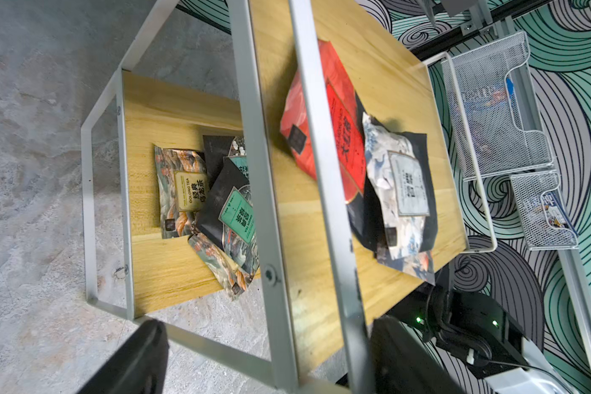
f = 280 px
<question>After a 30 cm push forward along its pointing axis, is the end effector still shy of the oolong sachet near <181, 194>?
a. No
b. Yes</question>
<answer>a. No</answer>
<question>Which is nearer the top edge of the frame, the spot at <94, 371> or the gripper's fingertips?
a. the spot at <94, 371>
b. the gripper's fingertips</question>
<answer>b. the gripper's fingertips</answer>
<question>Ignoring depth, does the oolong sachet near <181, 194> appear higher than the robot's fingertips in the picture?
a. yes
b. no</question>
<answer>a. yes</answer>
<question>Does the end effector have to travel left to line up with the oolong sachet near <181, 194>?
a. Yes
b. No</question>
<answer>a. Yes</answer>
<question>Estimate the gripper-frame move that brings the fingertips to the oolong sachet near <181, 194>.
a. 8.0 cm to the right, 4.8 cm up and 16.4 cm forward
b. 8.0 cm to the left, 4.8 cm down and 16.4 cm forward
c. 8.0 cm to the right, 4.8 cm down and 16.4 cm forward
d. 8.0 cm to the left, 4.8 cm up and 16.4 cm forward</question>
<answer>b. 8.0 cm to the left, 4.8 cm down and 16.4 cm forward</answer>
